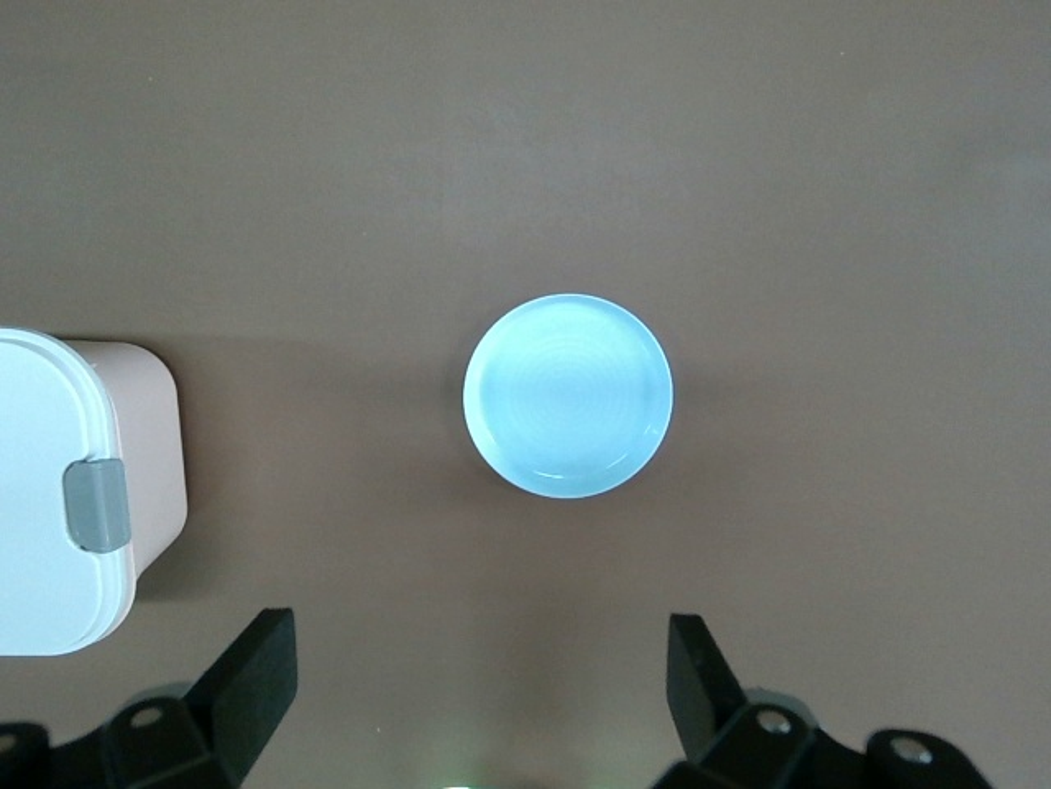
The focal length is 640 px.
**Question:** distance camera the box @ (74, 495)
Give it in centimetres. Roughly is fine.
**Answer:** roughly 43 cm

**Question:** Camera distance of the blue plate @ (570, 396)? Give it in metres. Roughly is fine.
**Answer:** roughly 0.58 m

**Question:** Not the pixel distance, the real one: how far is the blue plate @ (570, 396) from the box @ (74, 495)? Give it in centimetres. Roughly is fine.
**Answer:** roughly 38 cm

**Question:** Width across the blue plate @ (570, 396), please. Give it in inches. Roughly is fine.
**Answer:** roughly 7 in

